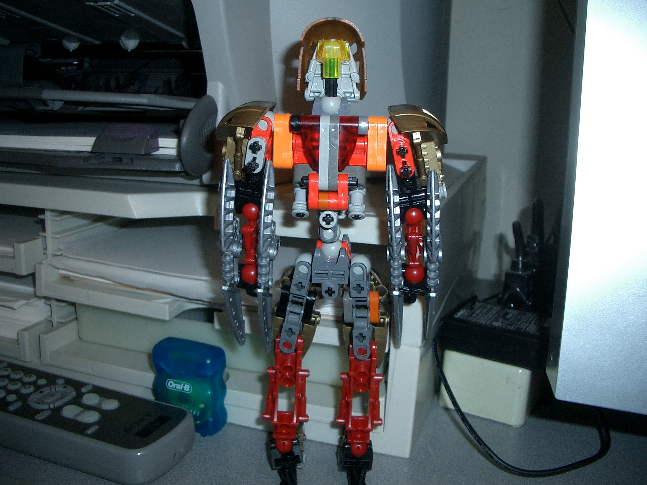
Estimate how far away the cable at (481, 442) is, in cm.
38.2
